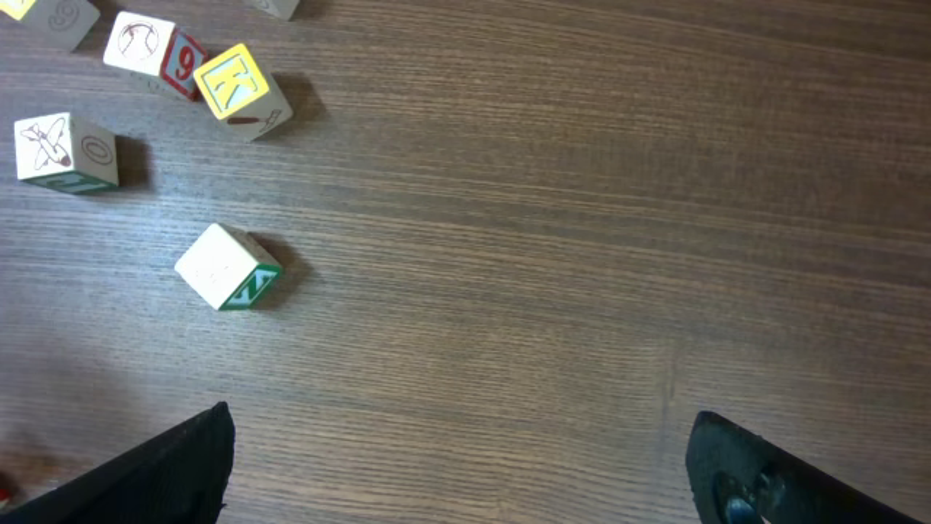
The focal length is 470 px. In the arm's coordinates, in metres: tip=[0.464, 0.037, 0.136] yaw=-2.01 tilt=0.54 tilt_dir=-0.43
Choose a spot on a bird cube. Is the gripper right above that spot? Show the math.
Bird cube: pixel (66, 147)
Where the gripper would land: (463, 361)
Offset right in the picture ≈ -0.193 m
Offset up in the picture ≈ 0.103 m
Picture right, in the arm's axes = (cos(yaw), sin(yaw)) = (cos(-2.01), sin(-2.01)) = (-0.425, -0.905)
Picture up, in the arm's axes = (-sin(yaw), cos(yaw)) = (0.905, -0.425)
Move = offset right × picture right + offset up × picture up = -0.193 × (-0.425, -0.905) + 0.103 × (0.905, -0.425) = (0.175, 0.131) m
New position = tip + move = (0.464, 0.037) + (0.175, 0.131) = (0.639, 0.168) m
Length of the move = √(0.175² + 0.131²) = 0.219 m
Lined up (within 0.02 m)? 0.219 ≥ 0.02, so no
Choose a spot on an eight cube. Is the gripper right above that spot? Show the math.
Eight cube: pixel (243, 96)
Where the gripper would land: (463, 361)
Offset right in the picture ≈ -0.106 m
Offset up in the picture ≈ 0.128 m
Picture right, in the arm's axes = (cos(yaw), sin(yaw)) = (cos(-2.01), sin(-2.01)) = (-0.425, -0.905)
Picture up, in the arm's axes = (-sin(yaw), cos(yaw)) = (0.905, -0.425)
Move = offset right × picture right + offset up × picture up = -0.106 × (-0.425, -0.905) + 0.128 × (0.905, -0.425) = (0.161, 0.042) m
New position = tip + move = (0.464, 0.037) + (0.161, 0.042) = (0.625, 0.079) m
Length of the move = √(0.161² + 0.042²) = 0.166 m
Lined up (within 0.02 m)? 0.166 ≥ 0.02, so no
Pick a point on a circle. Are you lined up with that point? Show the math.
Circle: pixel (95, 147)
Where the gripper would land: (463, 361)
Offset right in the picture ≈ -0.191 m
Offset up in the picture ≈ 0.108 m
Picture right, in the arm's axes = (cos(yaw), sin(yaw)) = (cos(-2.01), sin(-2.01)) = (-0.425, -0.905)
Picture up, in the arm's axes = (-sin(yaw), cos(yaw)) = (0.905, -0.425)
Move = offset right × picture right + offset up × picture up = -0.191 × (-0.425, -0.905) + 0.108 × (0.905, -0.425) = (0.179, 0.127) m
New position = tip + move = (0.464, 0.037) + (0.179, 0.127) = (0.643, 0.164) m
Length of the move = √(0.179² + 0.127²) = 0.219 m
Lined up (within 0.02 m)? 0.219 ≥ 0.02, so no
